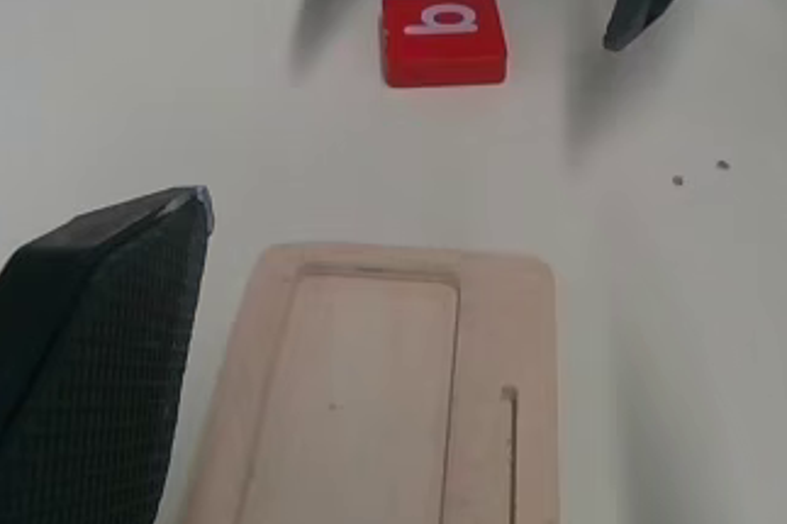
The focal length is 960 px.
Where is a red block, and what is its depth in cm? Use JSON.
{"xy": [442, 40], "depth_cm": 25.4}
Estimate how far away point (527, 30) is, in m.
0.27
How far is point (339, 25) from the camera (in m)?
0.27
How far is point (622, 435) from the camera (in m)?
0.18
